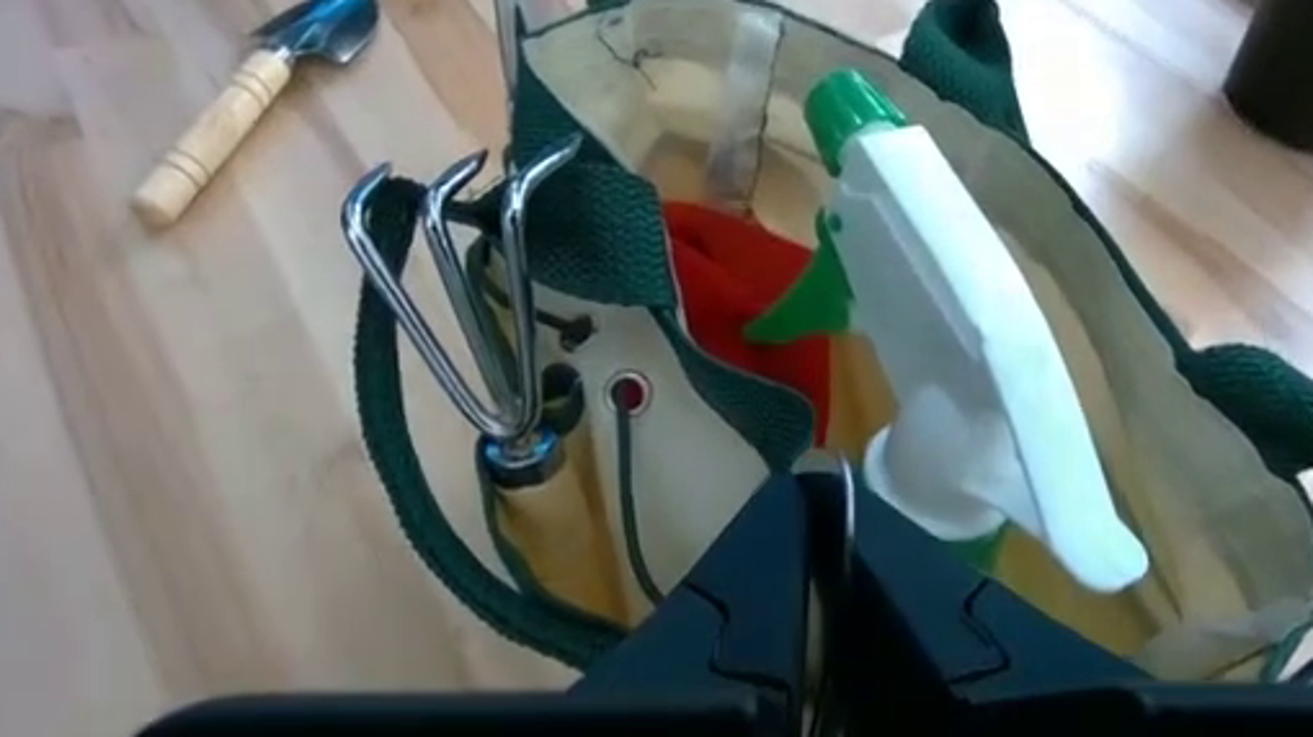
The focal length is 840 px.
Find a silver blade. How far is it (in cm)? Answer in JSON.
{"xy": [323, 29], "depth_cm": 37.8}
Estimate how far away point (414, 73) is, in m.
0.384
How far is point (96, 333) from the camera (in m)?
0.289
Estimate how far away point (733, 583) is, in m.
0.075
